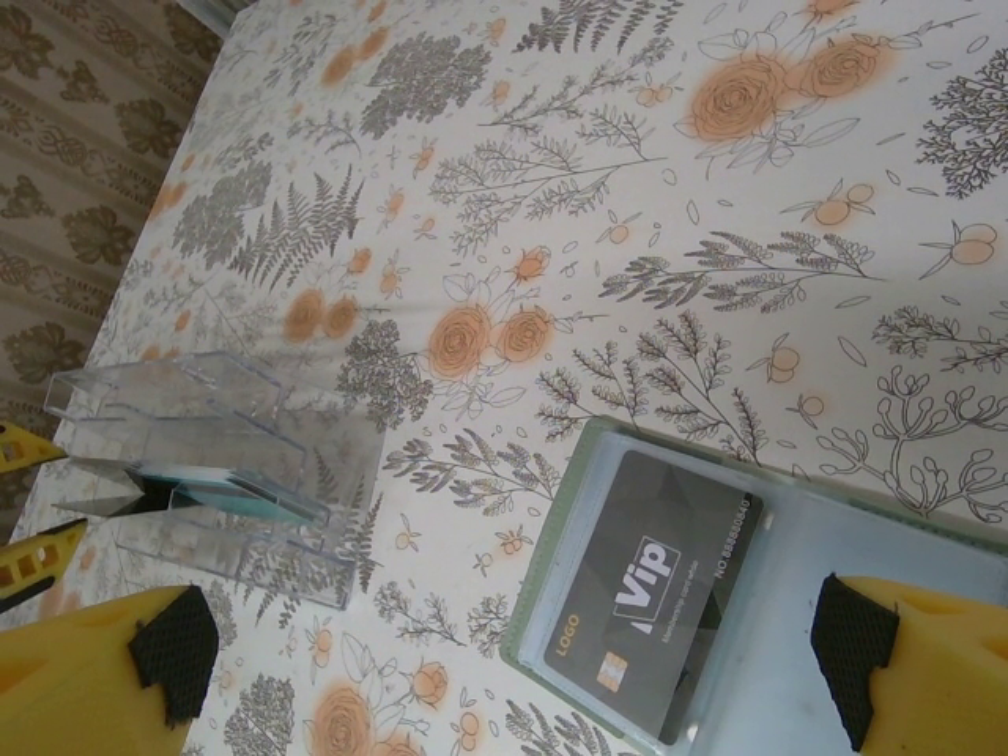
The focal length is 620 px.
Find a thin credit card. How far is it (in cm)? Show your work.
Location: (638, 622)
Endpoints: (606, 704), (695, 474)
Apparent size = sqrt((695 - 606)^2 + (704 - 474)^2) = 247 px
Physical size: about 8.5 cm
Depth = focal length * physical size / apparent size = 620 * 8.5 / 247 = 21.3 cm
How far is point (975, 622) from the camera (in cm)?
7.3
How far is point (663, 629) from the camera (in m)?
0.21
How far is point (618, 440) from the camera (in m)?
0.24
